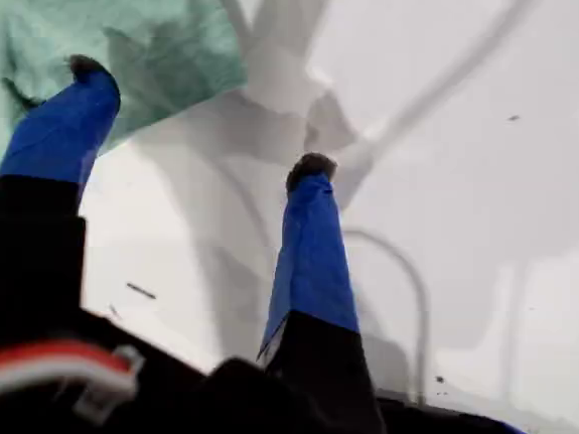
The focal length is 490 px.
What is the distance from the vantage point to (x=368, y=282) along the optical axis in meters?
0.235

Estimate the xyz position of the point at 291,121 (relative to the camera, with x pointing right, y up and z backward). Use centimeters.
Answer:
(0.1, 4.1, -21.2)

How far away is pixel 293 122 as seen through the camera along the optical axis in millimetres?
212

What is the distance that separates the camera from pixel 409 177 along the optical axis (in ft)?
0.680

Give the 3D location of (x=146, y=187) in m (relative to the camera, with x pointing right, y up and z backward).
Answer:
(-0.072, 0.015, -0.250)

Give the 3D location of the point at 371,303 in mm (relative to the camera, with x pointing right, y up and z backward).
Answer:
(40, -42, -240)

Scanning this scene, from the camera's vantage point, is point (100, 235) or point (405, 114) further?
point (100, 235)

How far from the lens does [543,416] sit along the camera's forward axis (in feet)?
0.783

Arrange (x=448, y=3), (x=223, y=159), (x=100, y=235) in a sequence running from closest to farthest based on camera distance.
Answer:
(x=448, y=3) → (x=223, y=159) → (x=100, y=235)

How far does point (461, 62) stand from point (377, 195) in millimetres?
63

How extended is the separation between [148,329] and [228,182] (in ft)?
0.376

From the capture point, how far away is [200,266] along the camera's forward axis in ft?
0.857

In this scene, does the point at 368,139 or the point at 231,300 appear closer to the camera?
the point at 368,139

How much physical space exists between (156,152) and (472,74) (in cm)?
14.5

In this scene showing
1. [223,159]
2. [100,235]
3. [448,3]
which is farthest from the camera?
[100,235]

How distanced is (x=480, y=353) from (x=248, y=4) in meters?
0.187

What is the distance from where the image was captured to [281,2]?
0.192 metres

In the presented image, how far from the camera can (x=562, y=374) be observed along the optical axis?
226mm

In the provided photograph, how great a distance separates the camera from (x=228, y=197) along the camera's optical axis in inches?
9.37

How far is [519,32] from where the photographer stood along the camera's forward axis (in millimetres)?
173

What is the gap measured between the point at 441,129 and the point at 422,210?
36mm

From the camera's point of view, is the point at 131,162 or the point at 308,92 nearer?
the point at 308,92

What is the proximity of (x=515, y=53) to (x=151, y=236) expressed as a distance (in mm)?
189
